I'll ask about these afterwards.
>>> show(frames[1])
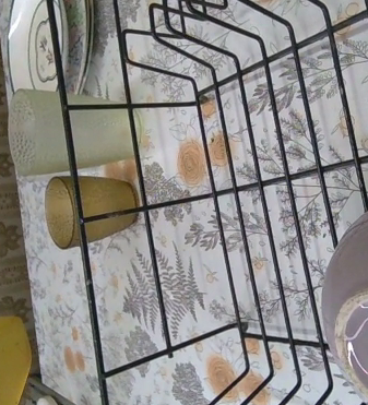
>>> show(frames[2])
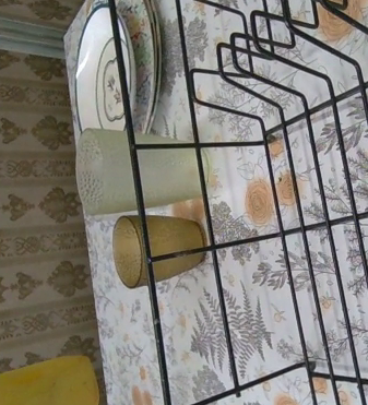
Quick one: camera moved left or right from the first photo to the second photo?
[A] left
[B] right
A
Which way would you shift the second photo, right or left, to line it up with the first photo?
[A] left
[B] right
A
